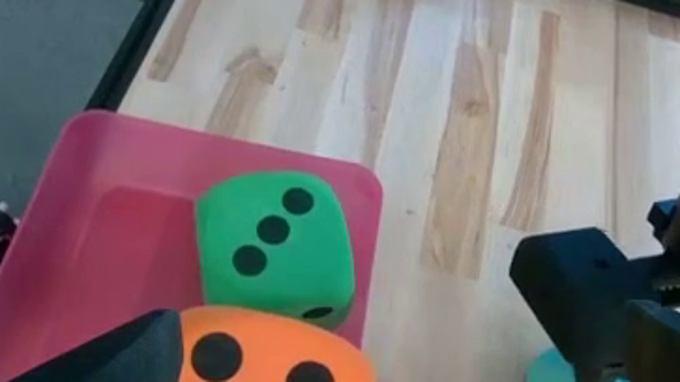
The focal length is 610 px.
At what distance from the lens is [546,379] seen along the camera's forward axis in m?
0.342

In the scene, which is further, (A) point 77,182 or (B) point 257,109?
(B) point 257,109

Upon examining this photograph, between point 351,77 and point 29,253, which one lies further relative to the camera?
point 351,77

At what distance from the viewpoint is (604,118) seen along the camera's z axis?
0.502m

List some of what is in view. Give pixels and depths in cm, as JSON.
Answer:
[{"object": "pink mat", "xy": [88, 212], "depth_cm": 38.4}]

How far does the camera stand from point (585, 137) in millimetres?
490

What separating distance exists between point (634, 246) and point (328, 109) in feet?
0.815

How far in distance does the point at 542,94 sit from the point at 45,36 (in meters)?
1.353

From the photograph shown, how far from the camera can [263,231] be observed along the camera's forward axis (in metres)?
0.315

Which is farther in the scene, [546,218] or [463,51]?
[463,51]

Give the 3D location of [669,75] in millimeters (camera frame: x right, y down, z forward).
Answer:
(294, -103, 542)

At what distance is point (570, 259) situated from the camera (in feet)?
0.851

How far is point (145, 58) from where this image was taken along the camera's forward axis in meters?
0.463

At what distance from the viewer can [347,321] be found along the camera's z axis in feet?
1.103

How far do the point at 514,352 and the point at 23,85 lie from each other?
1.367 metres

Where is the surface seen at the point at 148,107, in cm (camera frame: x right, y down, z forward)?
(-13.5, -5.8, 44.1)

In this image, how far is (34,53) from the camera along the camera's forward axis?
57.92 inches

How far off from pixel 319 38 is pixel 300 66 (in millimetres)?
34
